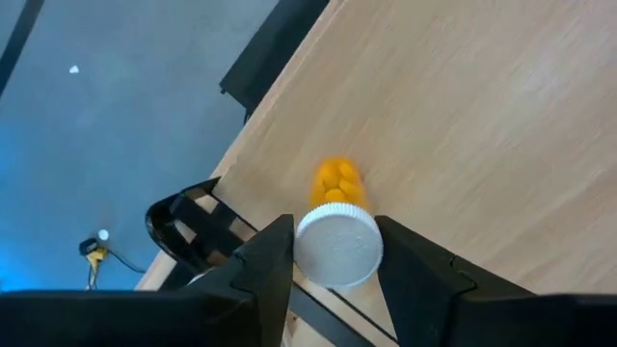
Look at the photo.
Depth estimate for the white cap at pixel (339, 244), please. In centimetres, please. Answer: 9.2
